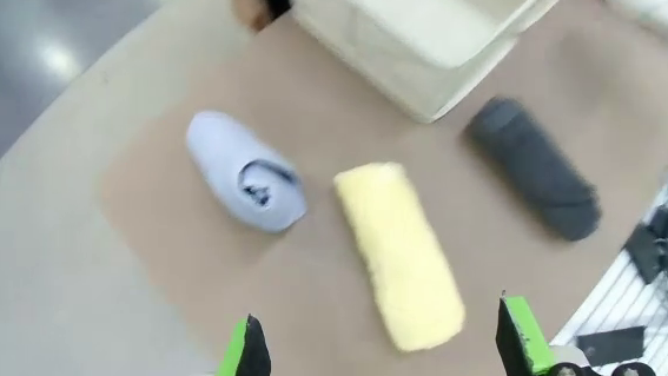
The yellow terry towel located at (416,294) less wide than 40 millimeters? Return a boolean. false
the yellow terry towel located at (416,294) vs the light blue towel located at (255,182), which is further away the yellow terry towel
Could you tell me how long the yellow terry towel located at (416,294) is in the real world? It's about 215 millimeters long.
